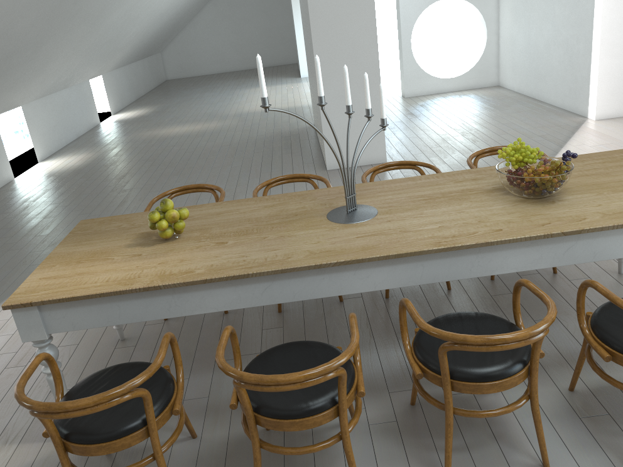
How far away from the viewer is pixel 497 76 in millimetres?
10107

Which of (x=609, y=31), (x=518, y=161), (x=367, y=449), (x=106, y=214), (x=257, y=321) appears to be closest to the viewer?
(x=367, y=449)

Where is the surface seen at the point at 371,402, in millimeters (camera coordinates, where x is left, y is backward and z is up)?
(-291, -2730, -820)

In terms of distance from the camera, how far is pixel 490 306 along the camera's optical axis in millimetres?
3381

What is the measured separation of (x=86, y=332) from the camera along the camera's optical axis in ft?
12.1

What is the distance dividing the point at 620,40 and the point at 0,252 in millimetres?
7305

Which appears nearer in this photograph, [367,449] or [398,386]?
[367,449]

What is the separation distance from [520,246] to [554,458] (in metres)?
0.87

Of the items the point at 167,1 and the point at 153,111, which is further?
the point at 153,111

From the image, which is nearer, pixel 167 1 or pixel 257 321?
pixel 257 321

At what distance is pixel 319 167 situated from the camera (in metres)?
6.59

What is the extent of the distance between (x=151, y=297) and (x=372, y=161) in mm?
4391

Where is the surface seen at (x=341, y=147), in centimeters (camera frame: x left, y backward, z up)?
(-35, -637, 99)

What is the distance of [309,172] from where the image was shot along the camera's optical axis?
6.47m

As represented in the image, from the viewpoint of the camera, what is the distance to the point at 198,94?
1410 cm

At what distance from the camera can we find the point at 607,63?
681 cm

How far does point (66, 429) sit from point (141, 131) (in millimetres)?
8829

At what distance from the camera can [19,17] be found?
544cm

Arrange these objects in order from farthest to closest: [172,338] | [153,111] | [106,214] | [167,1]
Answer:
[153,111] > [167,1] > [106,214] > [172,338]

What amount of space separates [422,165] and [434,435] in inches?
75.4

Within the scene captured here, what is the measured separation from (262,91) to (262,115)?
321 inches

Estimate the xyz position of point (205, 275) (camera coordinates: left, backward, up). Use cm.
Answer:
(46, -241, -18)

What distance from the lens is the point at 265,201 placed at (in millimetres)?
3214
